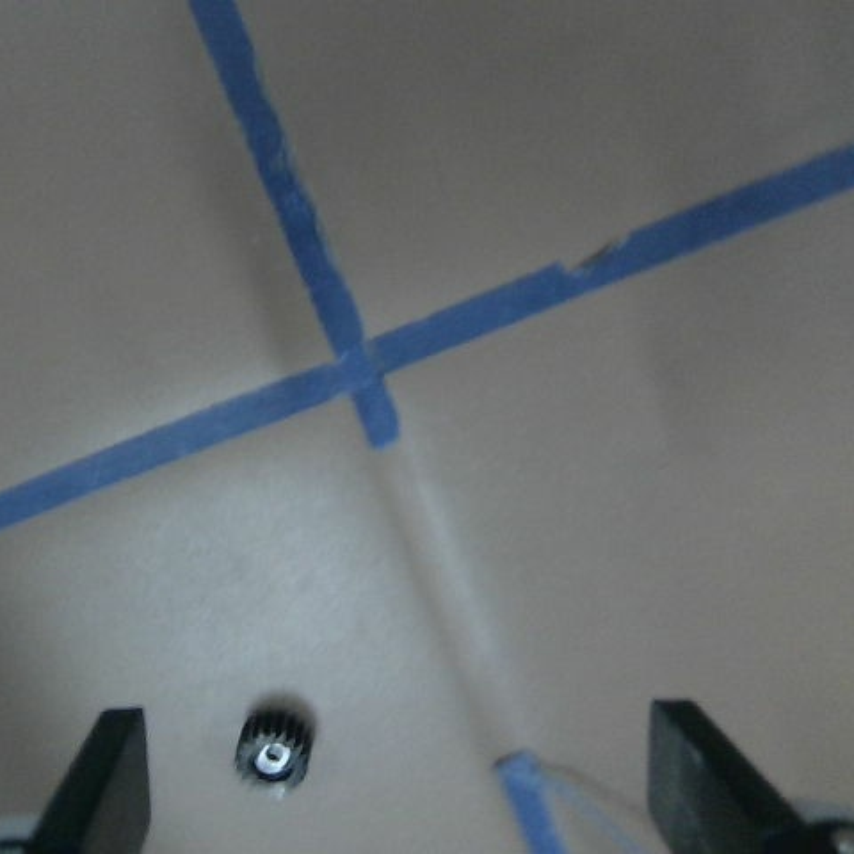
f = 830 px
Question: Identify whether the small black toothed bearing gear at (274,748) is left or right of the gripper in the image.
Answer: left

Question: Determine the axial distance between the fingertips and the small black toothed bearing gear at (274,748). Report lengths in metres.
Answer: ~0.078 m

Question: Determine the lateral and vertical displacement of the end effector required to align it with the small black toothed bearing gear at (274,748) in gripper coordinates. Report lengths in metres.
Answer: 0.029 m to the left, 0.045 m down

